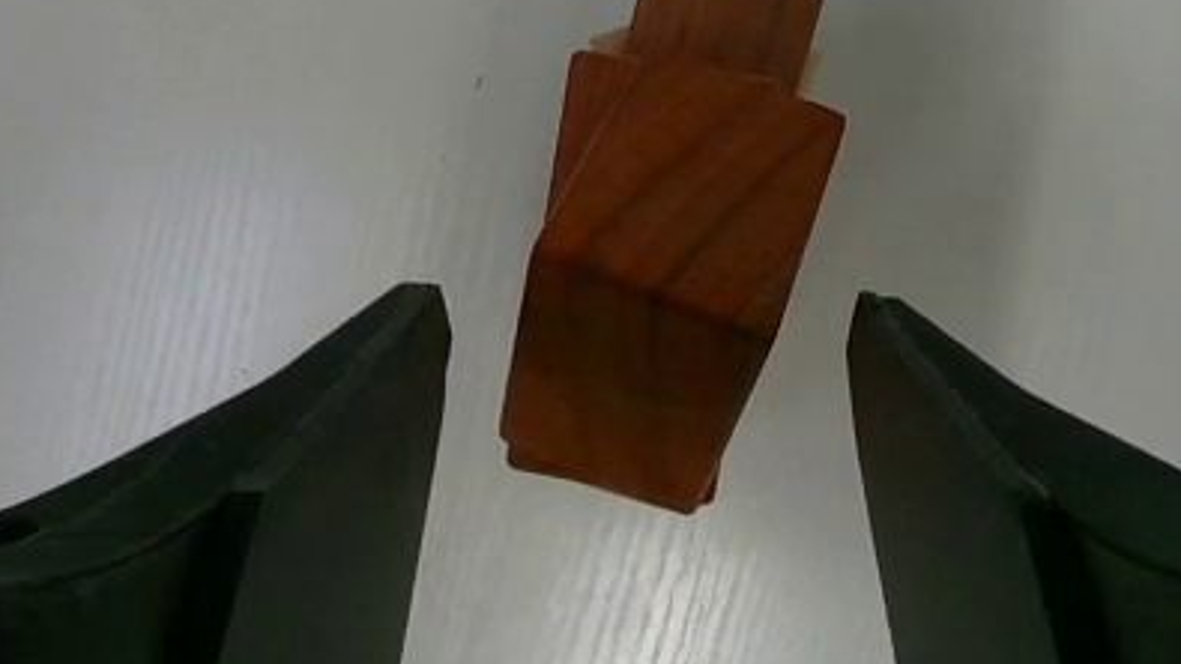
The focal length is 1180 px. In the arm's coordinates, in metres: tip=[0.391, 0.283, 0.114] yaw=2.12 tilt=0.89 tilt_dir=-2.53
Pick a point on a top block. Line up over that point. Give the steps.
Top block: at (674, 273)
Spot straight below the gripper: (636, 334)
Offset right in the picture ≈ 0.005 m
Offset up in the picture ≈ 0.009 m
Picture right, in the arm's axes = (cos(yaw), sin(yaw)) = (cos(2.12), sin(2.12)) = (-0.522, 0.853)
Picture up, in the arm's axes = (-sin(yaw), cos(yaw)) = (-0.853, -0.522)
Move = offset right × picture right + offset up × picture up = 0.005 × (-0.522, 0.853) + 0.009 × (-0.853, -0.522) = (-0.010, 0.000) m
Goal = tip + move = (0.391, 0.283) + (-0.010, 0.000) = (0.381, 0.283) m
Distance to move = √((-0.010)² + 0.000²) = 0.010 m
Lined up already (within 0.02 m)? 0.010 < 0.02, so yes
